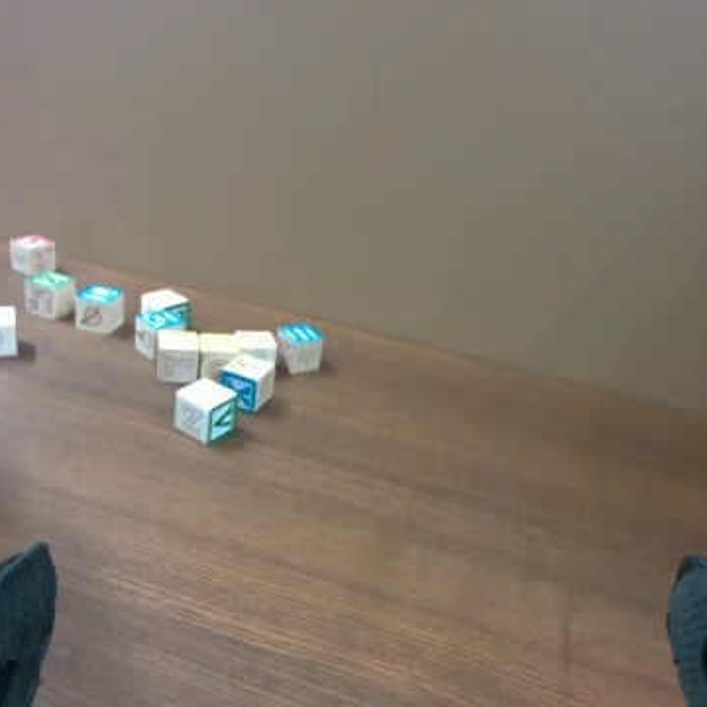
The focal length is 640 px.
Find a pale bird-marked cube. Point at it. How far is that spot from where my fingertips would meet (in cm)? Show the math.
Where the fingertips would meet: pixel (361, 585), depth ≈ 9.5 cm
Pale bird-marked cube: pixel (205, 411), depth ≈ 41.9 cm
Forward = object depth - fingertip depth = 41.9 - 9.5 = 32.4 cm
Right of the fingertips ≈ -10.4 cm
Down from the fingertips ≈ 0.5 cm
Straight-line distance = sqrt(forward^2 + right^2 + down^2) = sqrt(32.4^2 + (-10.4)^2 + 0.5^2) = 34.0 cm
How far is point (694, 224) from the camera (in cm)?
55.2
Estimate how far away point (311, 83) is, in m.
0.570
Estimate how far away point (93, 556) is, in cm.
32.7
